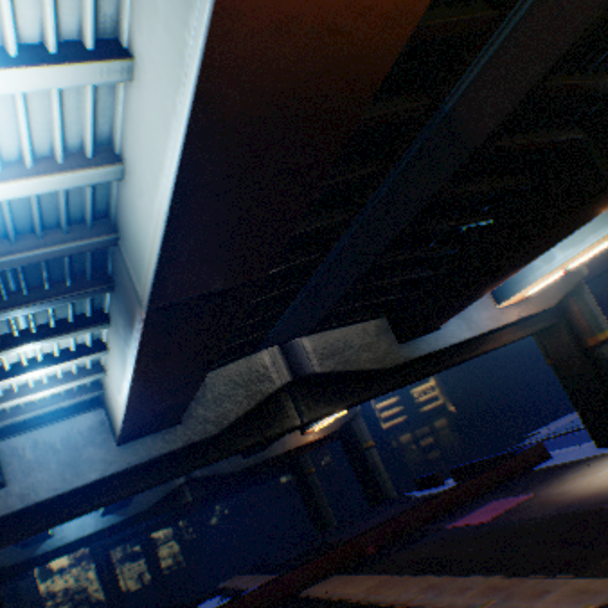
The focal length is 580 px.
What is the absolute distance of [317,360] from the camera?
21.3 m

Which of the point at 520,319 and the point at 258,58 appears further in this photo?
the point at 520,319

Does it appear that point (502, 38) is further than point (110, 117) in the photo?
Yes

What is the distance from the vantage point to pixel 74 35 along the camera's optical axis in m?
5.89

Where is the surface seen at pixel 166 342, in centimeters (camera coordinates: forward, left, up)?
(1068, 260, -76)

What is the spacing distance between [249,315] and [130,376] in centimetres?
572

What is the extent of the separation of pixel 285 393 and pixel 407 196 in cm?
988

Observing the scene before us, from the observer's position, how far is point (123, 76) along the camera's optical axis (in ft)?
20.1

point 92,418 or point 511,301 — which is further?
point 511,301

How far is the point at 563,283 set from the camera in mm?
27181

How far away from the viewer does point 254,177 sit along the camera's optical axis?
21.8 feet

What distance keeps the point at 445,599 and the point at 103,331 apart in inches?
443

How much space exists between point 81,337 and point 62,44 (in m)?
8.36

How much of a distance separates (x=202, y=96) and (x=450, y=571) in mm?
17027

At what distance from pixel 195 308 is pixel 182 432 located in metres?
9.99

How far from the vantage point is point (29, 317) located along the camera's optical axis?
10.8 meters

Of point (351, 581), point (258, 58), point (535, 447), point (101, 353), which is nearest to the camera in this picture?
point (258, 58)

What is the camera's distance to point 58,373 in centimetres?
1435

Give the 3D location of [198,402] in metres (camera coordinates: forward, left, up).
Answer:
(19.11, 3.58, -3.35)

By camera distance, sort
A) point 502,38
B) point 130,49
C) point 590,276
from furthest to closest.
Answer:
point 590,276 > point 502,38 > point 130,49

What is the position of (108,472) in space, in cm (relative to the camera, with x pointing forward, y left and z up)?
(1726, 604, -522)

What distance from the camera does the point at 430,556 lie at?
67.6ft

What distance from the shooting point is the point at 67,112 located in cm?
676
